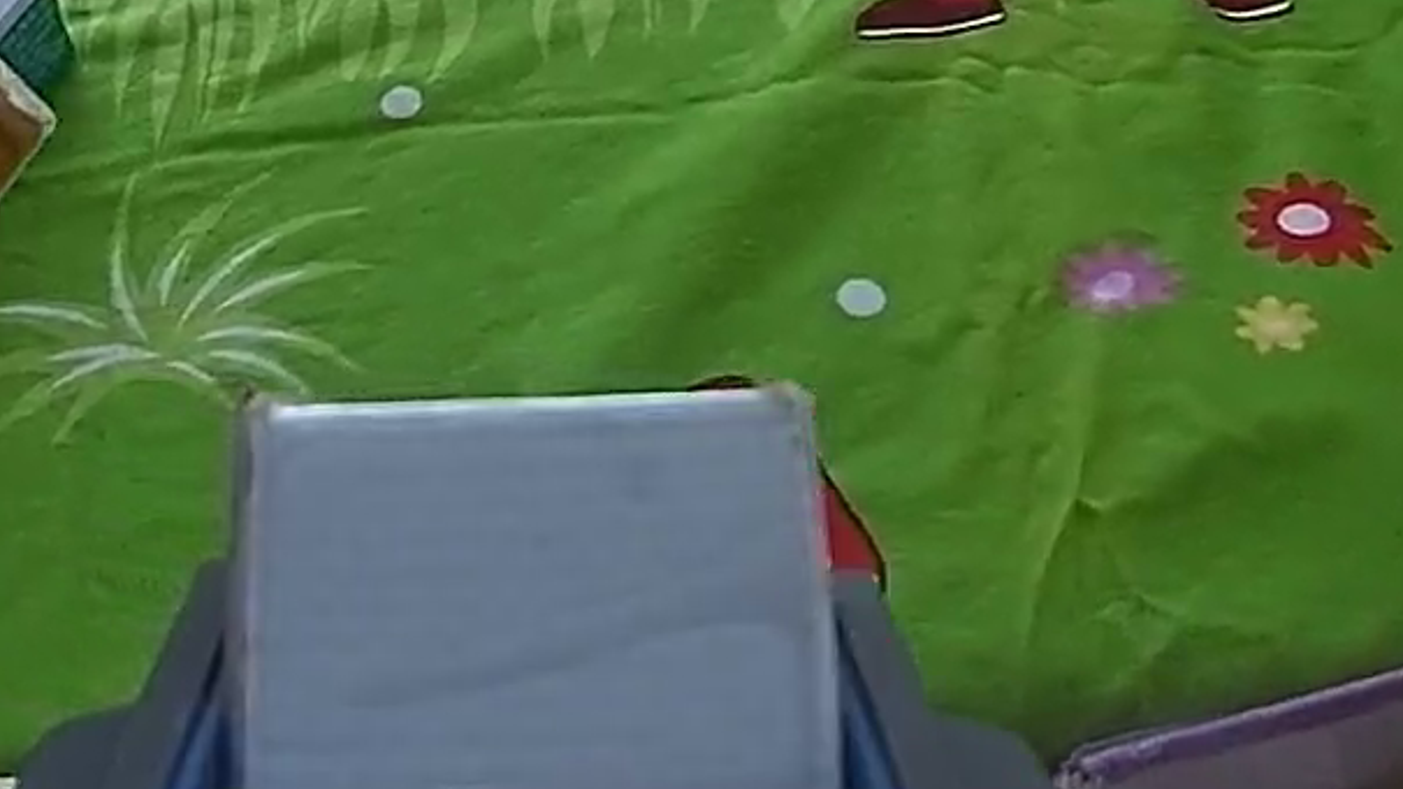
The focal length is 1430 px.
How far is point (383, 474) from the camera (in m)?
0.104
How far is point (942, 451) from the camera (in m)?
0.266
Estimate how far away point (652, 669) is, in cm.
9.8
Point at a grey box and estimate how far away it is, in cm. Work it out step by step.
Location: (499, 609)
Edges: (232, 626), (828, 606)
Span in pixels = sqrt((828 - 232)^2 + (626 - 606)^2) = 596 px
Actual span: about 4.3 cm
Depth = focal length * actual span / span in pixels = 1430 * 4.3 / 596 = 10.3 cm
